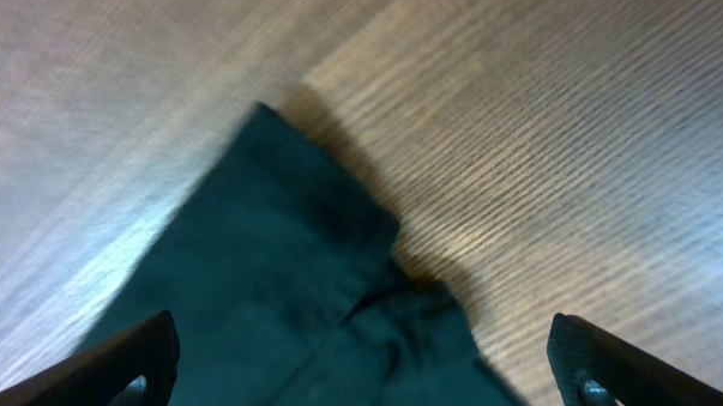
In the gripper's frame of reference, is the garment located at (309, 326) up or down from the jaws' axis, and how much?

Down 43 millimetres.

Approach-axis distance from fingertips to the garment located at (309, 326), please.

Around 46 millimetres.

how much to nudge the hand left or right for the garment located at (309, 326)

Left 25 millimetres.

